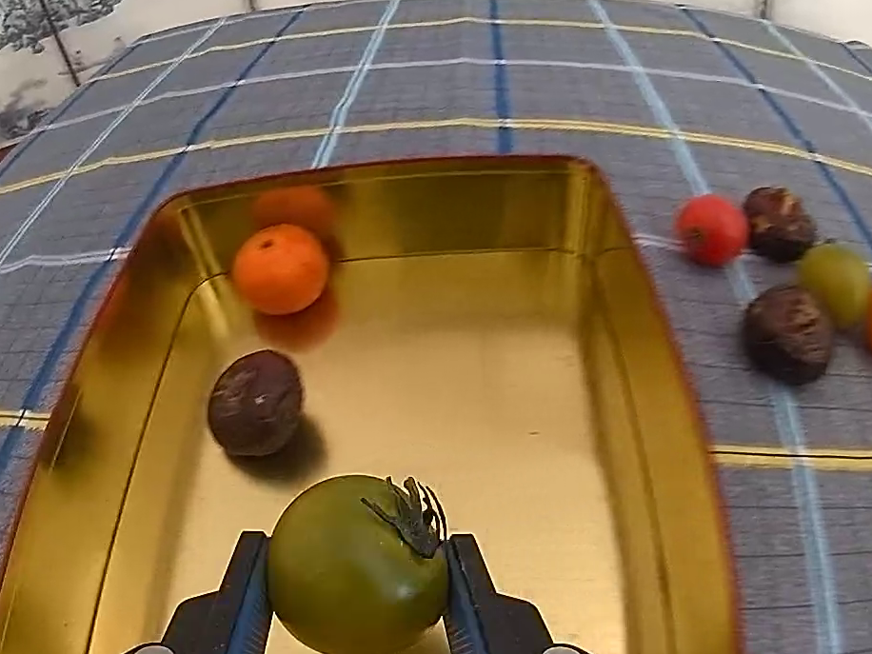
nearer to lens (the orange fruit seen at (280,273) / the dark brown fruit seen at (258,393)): the dark brown fruit
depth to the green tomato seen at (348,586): 10 centimeters
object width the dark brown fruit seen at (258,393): 3 centimeters
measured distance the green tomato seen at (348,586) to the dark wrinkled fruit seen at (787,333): 18 centimeters
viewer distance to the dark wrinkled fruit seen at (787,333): 17 centimeters
